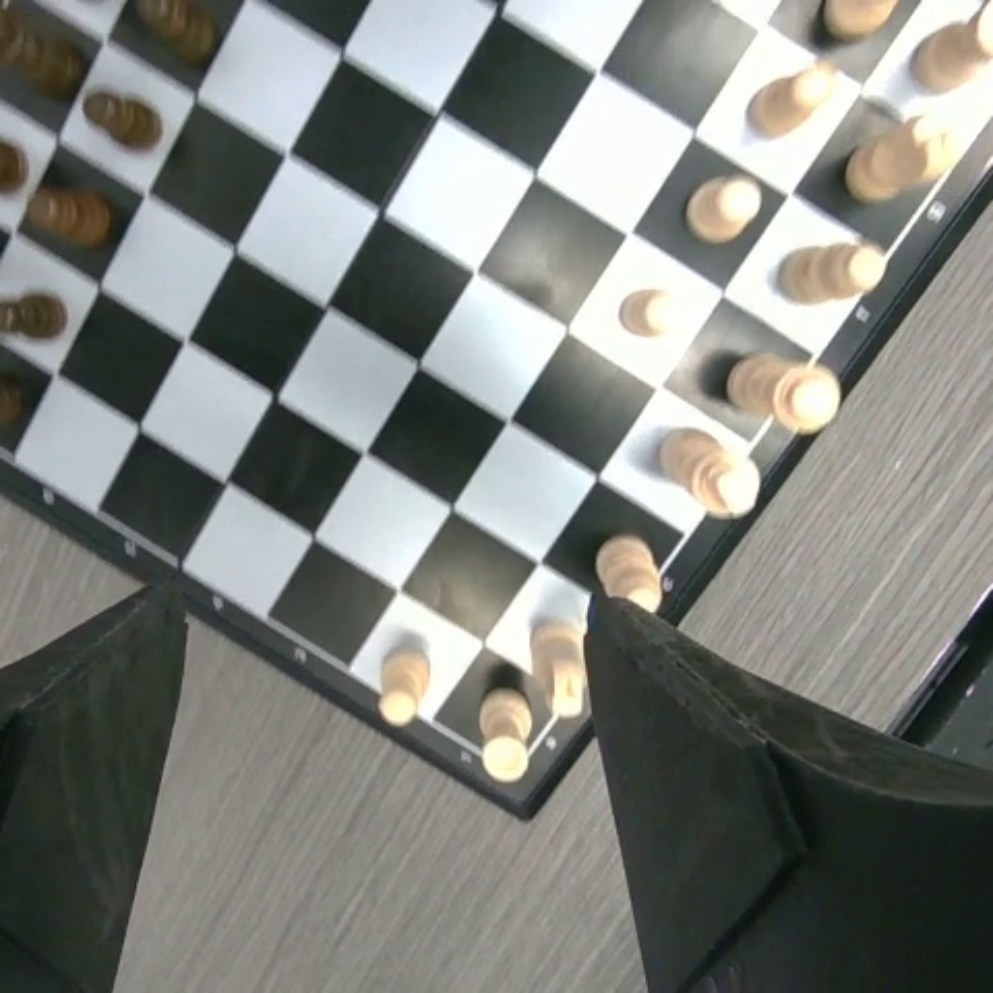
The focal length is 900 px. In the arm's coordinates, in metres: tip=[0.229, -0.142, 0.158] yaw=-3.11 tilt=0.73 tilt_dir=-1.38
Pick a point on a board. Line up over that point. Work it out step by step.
Board: pixel (350, 408)
Going straight down, the gripper lands at: (443, 494)
Gap right in the picture ≈ -0.028 m
Gap up in the picture ≈ 0.026 m
Picture right, in the arm's axes = (cos(yaw), sin(yaw)) = (cos(-3.11), sin(-3.11)) = (-1.000, -0.032)
Picture up, in the arm's axes = (-sin(yaw), cos(yaw)) = (0.032, -1.000)
Move = gap right · picture right + gap up · picture up = -0.028 · (-1.000, -0.032) + 0.026 · (0.032, -1.000) = (0.029, -0.025) m
New position = tip + move = (0.229, -0.142) + (0.029, -0.025) = (0.258, -0.167) m
Distance to move = √(0.029² + (-0.025)²) = 0.038 m
Already lined up (within 0.02 m)? 0.038 ≥ 0.02, so no
